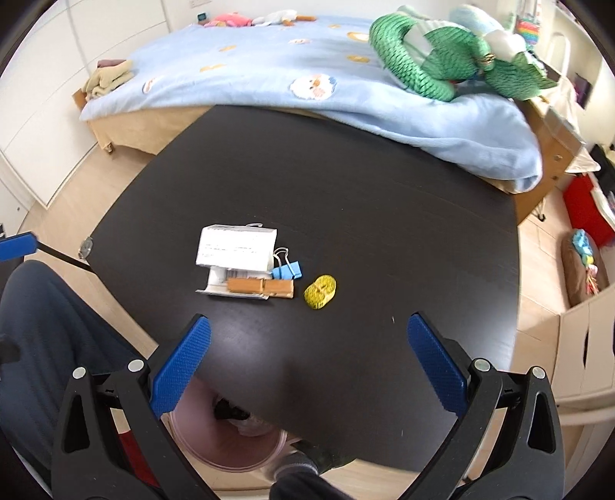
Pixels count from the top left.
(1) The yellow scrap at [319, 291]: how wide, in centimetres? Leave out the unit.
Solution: 2.2
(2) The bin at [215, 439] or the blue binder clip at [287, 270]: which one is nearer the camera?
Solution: blue binder clip
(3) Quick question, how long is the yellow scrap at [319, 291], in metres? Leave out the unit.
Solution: 0.033
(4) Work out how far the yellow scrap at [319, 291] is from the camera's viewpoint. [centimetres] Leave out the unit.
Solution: 20.1
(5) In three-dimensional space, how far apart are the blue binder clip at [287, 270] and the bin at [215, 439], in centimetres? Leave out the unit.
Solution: 42.0
